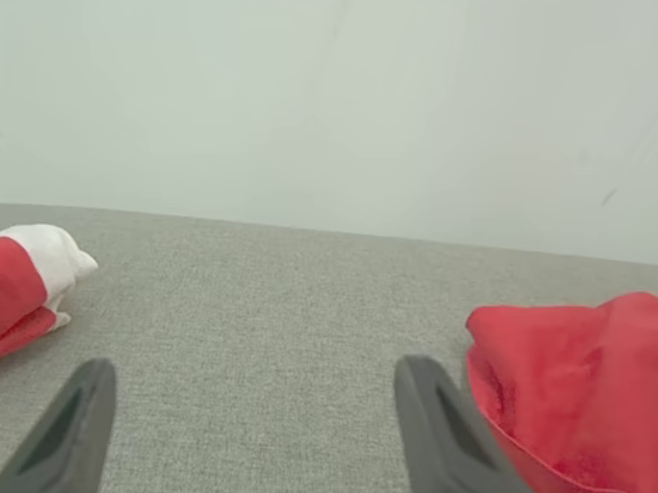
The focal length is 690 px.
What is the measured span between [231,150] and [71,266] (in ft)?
1.216

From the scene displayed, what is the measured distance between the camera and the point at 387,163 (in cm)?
66.5

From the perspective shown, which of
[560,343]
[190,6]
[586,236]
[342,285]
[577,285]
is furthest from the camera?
[586,236]

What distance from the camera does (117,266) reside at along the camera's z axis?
409 millimetres

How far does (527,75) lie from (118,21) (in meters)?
0.357

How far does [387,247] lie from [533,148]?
251 mm

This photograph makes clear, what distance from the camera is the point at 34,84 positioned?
24.64 inches

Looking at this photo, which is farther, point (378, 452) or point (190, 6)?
point (190, 6)

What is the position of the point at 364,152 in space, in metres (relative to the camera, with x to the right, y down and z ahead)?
(0.031, -0.084, 0.660)

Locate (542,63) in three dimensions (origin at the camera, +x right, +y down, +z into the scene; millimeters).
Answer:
(179, -153, 642)

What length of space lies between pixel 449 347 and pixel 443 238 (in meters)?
0.350

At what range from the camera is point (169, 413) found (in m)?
0.276

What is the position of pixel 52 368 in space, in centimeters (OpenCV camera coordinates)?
(-12.6, 5.5, 29.6)

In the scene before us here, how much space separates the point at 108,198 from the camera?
0.663 m

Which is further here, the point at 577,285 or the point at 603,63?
the point at 603,63

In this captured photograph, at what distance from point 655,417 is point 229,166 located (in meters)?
0.474

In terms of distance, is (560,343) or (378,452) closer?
(378,452)

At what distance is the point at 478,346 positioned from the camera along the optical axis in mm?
324

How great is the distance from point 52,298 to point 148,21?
0.389 meters

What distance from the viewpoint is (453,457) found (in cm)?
8.7

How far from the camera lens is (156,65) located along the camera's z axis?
2.053 feet

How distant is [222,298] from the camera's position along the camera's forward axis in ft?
1.236

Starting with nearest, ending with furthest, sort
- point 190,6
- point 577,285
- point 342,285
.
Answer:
point 342,285, point 577,285, point 190,6
